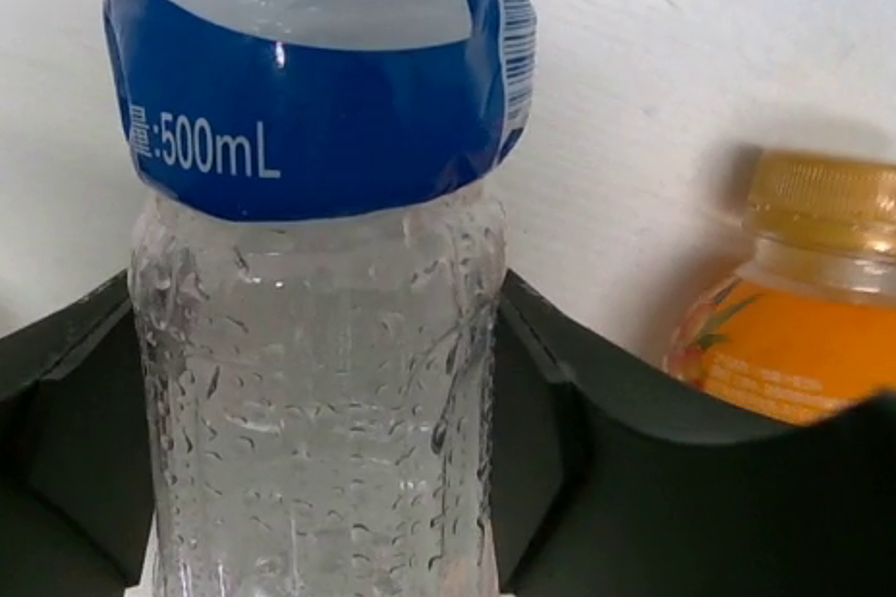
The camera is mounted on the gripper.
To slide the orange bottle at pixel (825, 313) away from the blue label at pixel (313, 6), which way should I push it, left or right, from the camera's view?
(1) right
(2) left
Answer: 1
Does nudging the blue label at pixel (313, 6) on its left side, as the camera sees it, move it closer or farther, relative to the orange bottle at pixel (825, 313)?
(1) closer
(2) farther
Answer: 1
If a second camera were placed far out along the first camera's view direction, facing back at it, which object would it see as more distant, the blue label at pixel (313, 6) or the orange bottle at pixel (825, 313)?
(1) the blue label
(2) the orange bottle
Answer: 1
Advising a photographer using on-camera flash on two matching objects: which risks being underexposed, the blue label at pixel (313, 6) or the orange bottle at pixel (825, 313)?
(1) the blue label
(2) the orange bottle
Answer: 2
